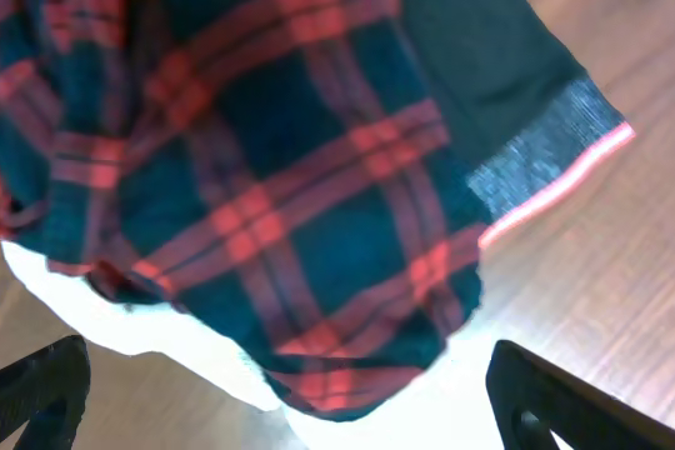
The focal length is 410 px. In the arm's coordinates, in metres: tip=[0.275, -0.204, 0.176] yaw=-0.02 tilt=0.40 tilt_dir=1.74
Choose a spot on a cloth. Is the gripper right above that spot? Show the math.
Cloth: at (198, 145)
Going straight down, the gripper lands at: (304, 287)
Gap right in the picture ≈ -0.053 m
Gap up in the picture ≈ 0.068 m
Picture right, in the arm's axes = (cos(yaw), sin(yaw)) = (cos(-0.02), sin(-0.02)) = (1.000, -0.020)
Picture up, in the arm's axes = (-sin(yaw), cos(yaw)) = (0.020, 1.000)
Move = gap right × picture right + gap up × picture up = -0.053 × (1.000, -0.020) + 0.068 × (0.020, 1.000) = (-0.052, 0.069) m
New position = tip + move = (0.275, -0.204) + (-0.052, 0.069) = (0.223, -0.135) m
Length of the move = √((-0.052)² + 0.069²) = 0.086 m
Lined up (within 0.02 m)? 0.086 ≥ 0.02, so no
